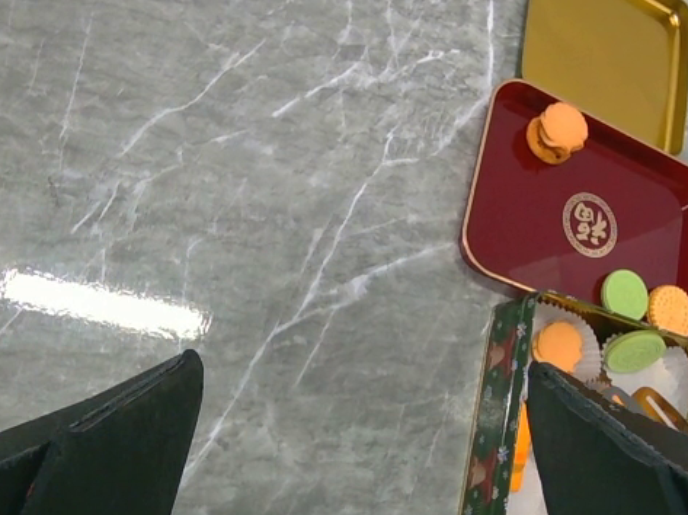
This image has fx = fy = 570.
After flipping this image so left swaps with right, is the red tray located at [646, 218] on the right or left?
left
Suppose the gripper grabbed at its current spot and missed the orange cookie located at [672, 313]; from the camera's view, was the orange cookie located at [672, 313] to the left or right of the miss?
right
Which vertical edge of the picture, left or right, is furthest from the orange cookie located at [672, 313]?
left
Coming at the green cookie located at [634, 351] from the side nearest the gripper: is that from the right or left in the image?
left
